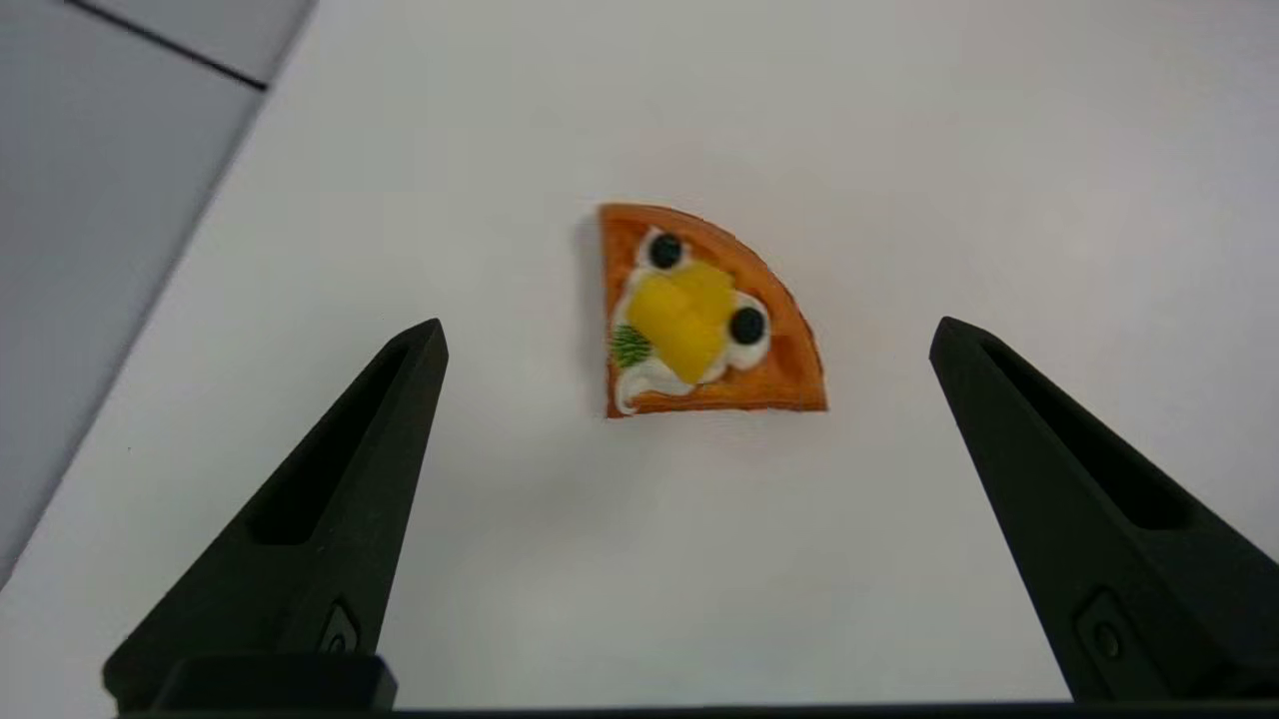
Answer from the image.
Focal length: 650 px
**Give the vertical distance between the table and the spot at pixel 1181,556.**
19.9 centimeters

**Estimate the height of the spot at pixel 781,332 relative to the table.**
3.9 centimeters

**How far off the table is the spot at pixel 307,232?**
0.0 centimeters

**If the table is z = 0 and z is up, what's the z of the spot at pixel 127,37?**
6.4 centimeters

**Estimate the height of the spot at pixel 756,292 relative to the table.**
4.0 centimeters

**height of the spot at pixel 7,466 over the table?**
2.5 centimeters

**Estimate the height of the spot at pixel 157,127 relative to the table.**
3.9 centimeters

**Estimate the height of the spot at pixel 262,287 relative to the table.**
0.0 centimeters

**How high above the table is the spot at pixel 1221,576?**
20.1 centimeters

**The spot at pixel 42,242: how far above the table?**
5.7 centimeters

